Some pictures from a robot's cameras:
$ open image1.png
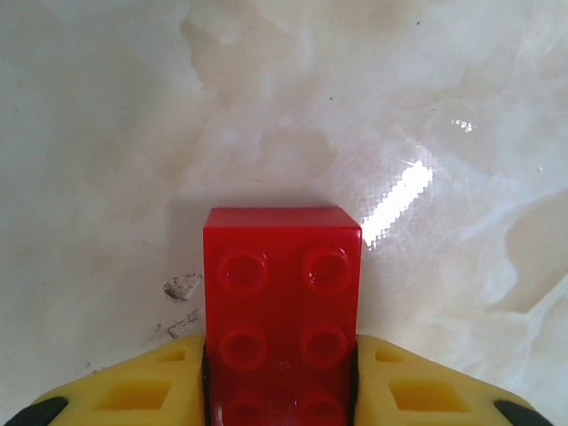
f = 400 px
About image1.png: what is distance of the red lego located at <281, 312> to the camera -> 3.1 inches
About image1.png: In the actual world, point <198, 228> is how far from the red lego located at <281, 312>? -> 1.2 inches
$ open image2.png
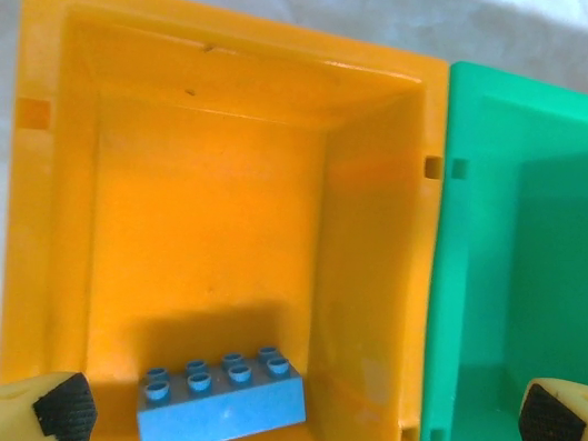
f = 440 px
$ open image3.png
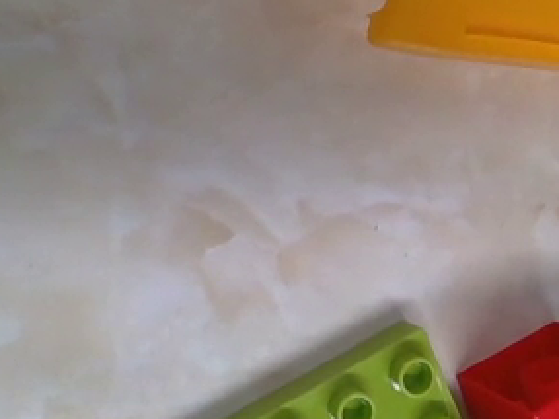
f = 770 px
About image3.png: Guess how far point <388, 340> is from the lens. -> 7.0 inches
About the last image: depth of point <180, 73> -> 6.5 inches
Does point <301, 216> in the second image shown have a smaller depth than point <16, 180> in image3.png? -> No
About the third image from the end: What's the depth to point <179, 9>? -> 3.3 inches
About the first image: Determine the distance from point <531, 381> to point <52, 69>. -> 5.8 inches
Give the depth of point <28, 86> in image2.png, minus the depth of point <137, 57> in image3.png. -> -2.4 inches
